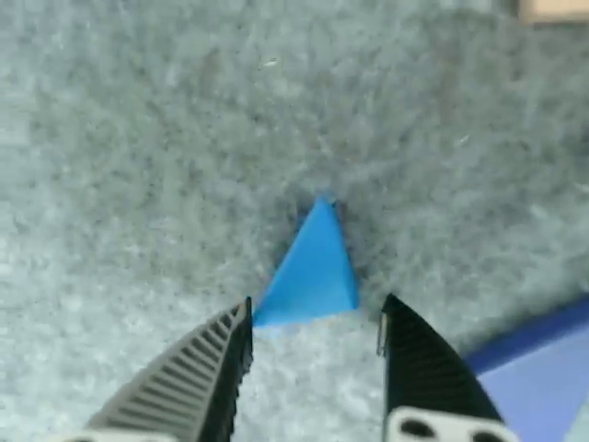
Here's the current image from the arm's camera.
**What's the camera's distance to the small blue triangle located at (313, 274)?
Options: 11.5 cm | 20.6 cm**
11.5 cm

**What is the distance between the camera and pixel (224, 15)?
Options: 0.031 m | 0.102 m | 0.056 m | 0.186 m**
0.102 m

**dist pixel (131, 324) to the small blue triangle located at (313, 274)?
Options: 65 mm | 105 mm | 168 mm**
65 mm

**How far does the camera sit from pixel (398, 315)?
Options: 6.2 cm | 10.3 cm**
10.3 cm

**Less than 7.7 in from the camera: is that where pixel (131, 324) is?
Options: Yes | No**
Yes

